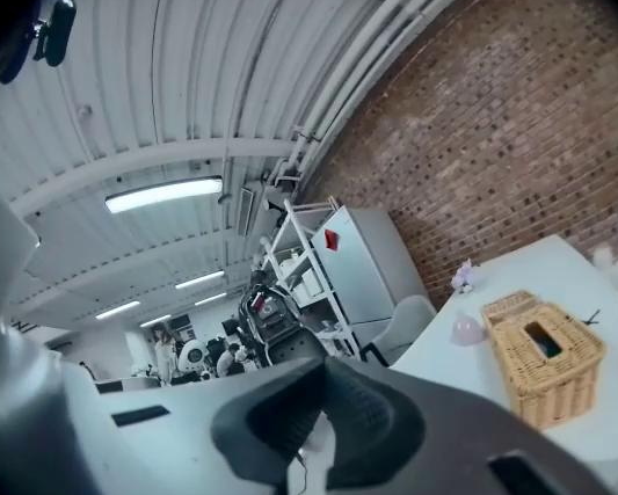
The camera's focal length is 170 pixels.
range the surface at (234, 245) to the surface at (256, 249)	81.5 cm
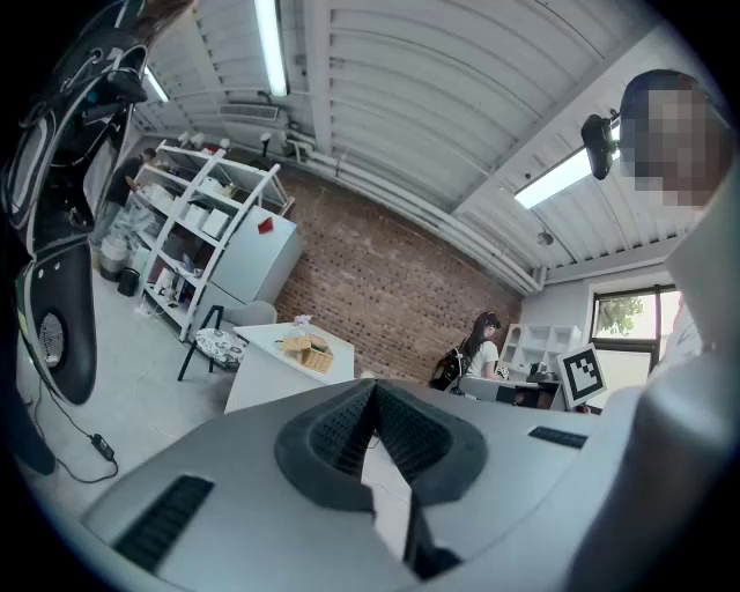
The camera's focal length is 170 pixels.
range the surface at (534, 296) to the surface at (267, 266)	381.9 cm
